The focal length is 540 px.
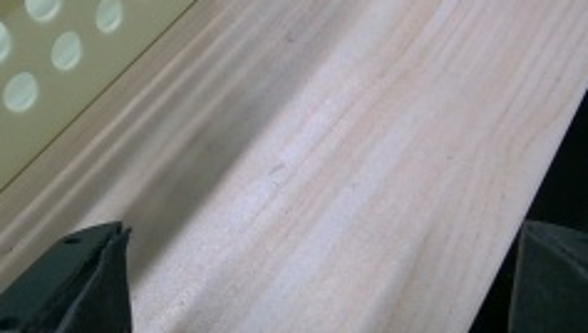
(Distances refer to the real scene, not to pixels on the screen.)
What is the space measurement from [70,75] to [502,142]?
11.1cm

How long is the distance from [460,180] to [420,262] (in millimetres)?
25

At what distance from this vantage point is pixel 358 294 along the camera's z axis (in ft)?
0.391

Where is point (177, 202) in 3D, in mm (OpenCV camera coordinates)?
(-29, 9, 131)

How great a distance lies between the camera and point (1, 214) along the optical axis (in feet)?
0.423

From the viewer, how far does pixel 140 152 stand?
0.138 meters

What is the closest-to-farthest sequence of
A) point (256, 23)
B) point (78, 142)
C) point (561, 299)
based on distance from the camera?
point (561, 299)
point (78, 142)
point (256, 23)

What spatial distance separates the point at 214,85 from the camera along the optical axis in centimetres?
14.9

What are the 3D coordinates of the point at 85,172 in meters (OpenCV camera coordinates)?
(-0.053, 0.002, 0.135)

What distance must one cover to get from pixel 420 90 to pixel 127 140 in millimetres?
80

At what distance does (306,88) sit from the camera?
0.493 ft

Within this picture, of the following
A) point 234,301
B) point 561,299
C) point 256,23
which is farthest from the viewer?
point 256,23

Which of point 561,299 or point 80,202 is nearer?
point 561,299

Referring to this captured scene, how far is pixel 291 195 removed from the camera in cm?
13.3

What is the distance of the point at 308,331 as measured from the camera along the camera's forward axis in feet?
0.375

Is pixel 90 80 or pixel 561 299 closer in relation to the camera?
pixel 561 299

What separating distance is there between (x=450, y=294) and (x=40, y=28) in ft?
0.357

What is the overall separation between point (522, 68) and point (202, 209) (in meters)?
0.098

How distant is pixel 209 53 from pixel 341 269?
74 millimetres

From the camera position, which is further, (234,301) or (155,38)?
(155,38)

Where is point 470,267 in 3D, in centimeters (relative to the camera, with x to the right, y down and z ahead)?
(4.1, 2.3, 12.4)

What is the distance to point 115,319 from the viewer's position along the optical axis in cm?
8.6

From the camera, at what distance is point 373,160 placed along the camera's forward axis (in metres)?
0.139
